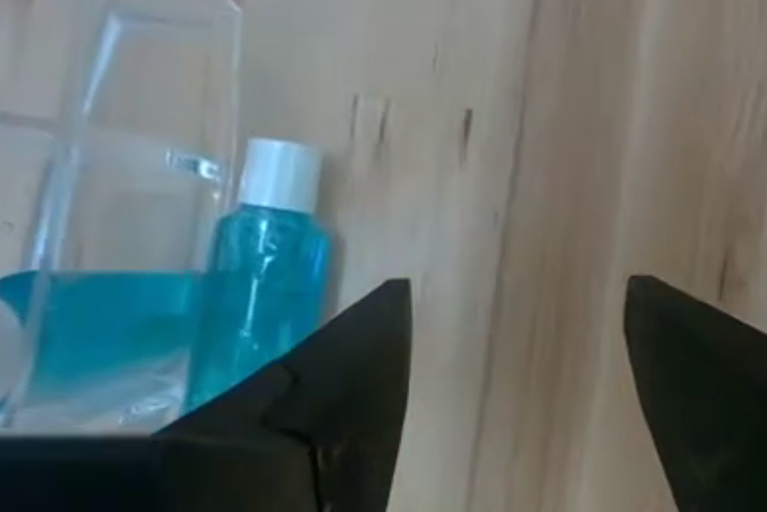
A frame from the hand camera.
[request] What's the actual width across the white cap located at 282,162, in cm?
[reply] The estimated width of the white cap located at 282,162 is 2.1 cm.
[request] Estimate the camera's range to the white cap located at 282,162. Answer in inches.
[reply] Relative to the camera, the white cap located at 282,162 sits at a depth of 7.3 in.
